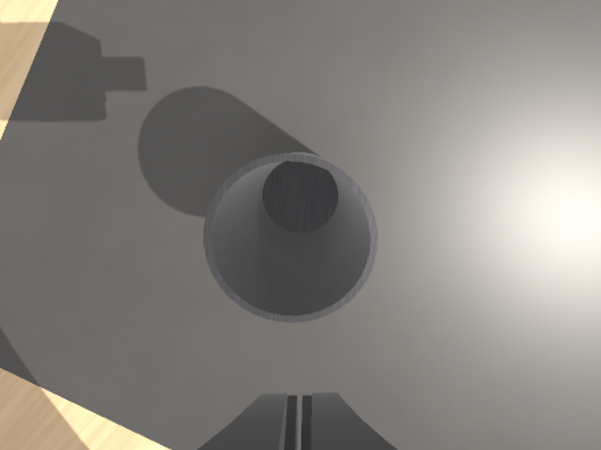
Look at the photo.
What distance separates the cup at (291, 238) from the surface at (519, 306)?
Looks like 5.6 inches.
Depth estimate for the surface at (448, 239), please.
Around 13.3 inches.
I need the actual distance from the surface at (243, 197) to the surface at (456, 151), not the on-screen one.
It's about 4.9 inches.
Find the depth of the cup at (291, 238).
It's 12.8 inches away.
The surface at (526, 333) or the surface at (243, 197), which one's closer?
The surface at (243, 197) is in front.
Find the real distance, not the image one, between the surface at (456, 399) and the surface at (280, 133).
About 7.6 inches apart.
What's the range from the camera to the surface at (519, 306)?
Roughly 13.6 inches from the viewpoint.
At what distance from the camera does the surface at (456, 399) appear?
Depth: 14.2 inches.
